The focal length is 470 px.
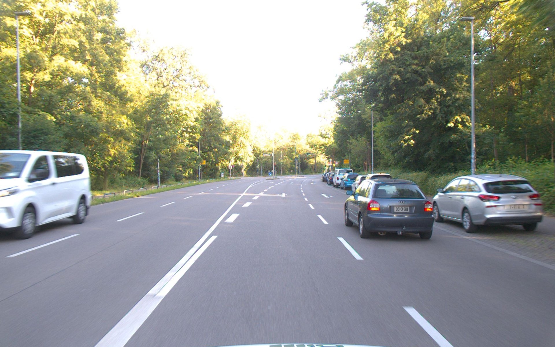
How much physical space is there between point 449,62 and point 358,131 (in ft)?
149

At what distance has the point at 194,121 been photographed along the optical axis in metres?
72.2

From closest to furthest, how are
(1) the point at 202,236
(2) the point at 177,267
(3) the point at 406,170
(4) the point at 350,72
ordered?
(2) the point at 177,267
(1) the point at 202,236
(3) the point at 406,170
(4) the point at 350,72

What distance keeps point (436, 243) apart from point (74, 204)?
9.44 m

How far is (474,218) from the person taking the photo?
40.1 feet

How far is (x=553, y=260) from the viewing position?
843 centimetres

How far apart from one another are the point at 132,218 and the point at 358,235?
7.36 metres

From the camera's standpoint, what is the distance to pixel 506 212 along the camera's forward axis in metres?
11.6

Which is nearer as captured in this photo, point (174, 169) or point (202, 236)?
point (202, 236)

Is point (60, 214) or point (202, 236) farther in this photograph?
point (60, 214)

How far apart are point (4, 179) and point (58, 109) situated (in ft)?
53.6

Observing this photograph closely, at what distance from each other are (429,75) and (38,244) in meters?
23.1

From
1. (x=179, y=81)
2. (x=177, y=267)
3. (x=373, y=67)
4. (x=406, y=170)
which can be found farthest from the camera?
(x=179, y=81)

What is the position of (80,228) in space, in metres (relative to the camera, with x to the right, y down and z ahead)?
(-5.30, 1.44, 12.27)

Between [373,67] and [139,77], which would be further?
[139,77]

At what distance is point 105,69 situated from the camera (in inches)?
1134

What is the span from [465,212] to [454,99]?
18.6m

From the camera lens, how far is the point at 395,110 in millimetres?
30250

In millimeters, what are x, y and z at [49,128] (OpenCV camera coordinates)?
(-11187, -1950, 22425)

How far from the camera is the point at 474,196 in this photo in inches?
484

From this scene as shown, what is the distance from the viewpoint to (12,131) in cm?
2137

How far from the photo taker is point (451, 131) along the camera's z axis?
2857 cm

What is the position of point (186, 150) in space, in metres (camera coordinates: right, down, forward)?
(-14.14, -2.80, 69.03)
